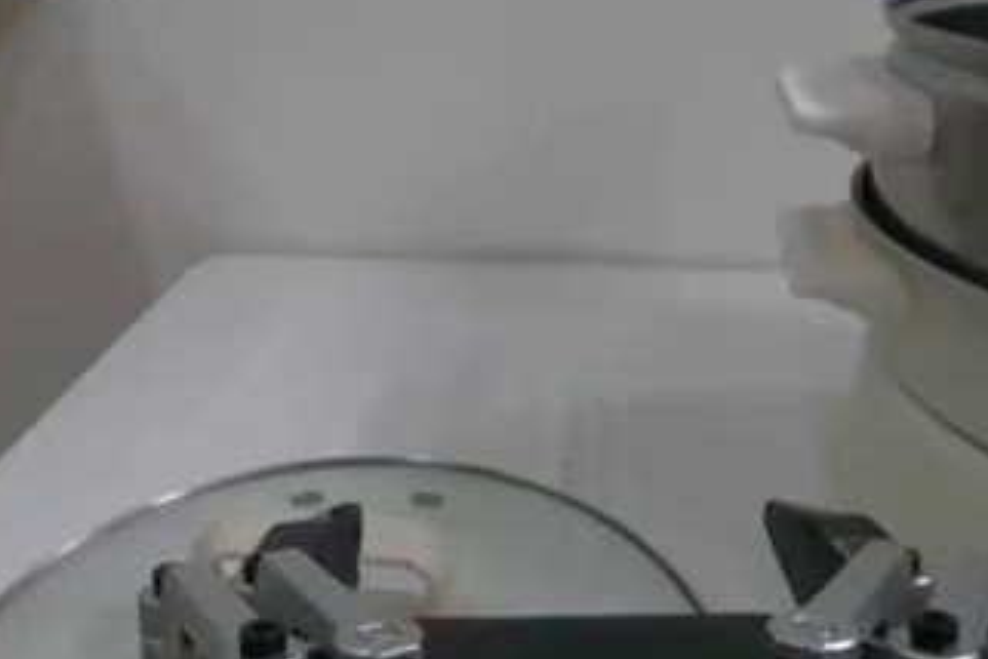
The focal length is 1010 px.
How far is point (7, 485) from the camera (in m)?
0.477
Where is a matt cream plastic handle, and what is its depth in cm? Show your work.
Location: (851, 103)
Edge pixels: (786, 109), (931, 109)
Apparent span = 931 - 786 = 145 px
True span ≈ 4.6 cm
Depth = focal length * true span / apparent span = 1010 * 4.6 / 145 = 32.0 cm
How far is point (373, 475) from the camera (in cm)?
46.7
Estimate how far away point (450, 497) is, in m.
0.449
